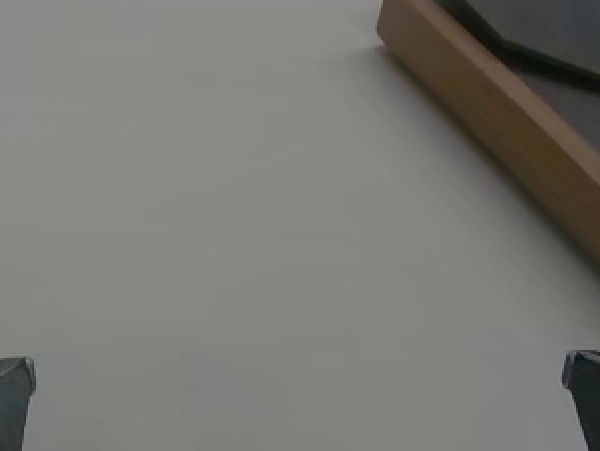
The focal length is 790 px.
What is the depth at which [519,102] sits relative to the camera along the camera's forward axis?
252 mm

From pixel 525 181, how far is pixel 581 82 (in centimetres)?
3.9

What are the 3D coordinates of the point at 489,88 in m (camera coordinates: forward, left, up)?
(0.259, -0.058, 0.042)

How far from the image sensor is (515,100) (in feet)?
0.830

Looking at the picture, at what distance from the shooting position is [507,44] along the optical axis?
267 mm

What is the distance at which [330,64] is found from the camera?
0.959 ft

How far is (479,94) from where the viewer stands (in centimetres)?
26.4

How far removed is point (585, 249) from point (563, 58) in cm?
6.3

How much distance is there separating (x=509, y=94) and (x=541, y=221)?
0.133 ft

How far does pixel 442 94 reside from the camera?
0.278 metres

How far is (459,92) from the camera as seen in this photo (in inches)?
10.65

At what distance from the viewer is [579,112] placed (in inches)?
10.07

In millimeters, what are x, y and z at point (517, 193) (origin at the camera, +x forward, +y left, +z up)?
(261, -69, 9)

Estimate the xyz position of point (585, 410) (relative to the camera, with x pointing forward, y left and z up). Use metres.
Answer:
(0.100, -0.035, -0.023)

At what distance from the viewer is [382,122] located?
27.3 cm
